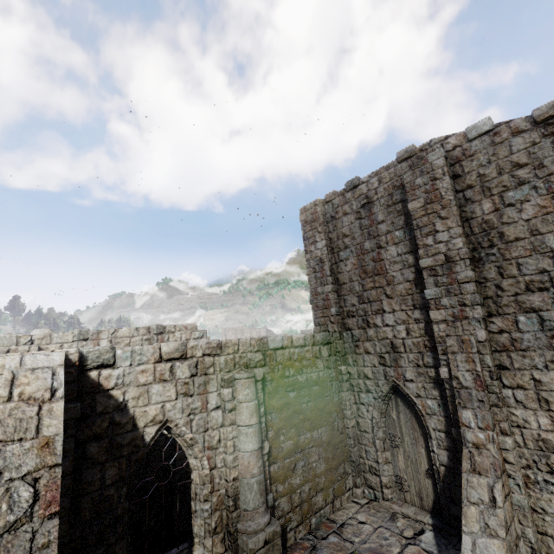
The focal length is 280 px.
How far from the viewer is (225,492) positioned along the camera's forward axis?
725cm

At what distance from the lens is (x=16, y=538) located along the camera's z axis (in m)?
3.04

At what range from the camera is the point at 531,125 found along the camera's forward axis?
7363mm

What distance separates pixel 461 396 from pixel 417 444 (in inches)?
112

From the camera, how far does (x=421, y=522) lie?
8625 millimetres

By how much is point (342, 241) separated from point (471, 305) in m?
5.38

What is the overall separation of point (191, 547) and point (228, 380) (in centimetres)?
388

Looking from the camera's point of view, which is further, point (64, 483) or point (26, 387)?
point (64, 483)

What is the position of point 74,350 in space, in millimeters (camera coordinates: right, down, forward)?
(-4190, 1516, 5742)

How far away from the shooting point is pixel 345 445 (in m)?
10.5

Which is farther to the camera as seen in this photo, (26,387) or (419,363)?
(419,363)

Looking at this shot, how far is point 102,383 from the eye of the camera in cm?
610

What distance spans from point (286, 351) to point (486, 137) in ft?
29.5

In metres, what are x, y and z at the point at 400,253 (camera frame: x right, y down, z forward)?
(4.38, -0.84, 9.83)

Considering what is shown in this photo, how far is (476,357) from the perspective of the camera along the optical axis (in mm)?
7512

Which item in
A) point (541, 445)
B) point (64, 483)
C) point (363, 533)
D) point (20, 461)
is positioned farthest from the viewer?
point (363, 533)

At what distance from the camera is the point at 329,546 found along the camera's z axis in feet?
26.1

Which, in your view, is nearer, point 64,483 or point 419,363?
point 64,483

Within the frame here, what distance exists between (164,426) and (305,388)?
4.83 metres

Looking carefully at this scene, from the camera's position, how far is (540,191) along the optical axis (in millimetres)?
7141

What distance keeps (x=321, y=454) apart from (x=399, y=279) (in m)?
6.73

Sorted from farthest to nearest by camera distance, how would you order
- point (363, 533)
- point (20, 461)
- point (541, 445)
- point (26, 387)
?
point (363, 533) > point (541, 445) > point (26, 387) > point (20, 461)

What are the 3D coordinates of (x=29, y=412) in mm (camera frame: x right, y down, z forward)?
(-3349, 1836, 3754)
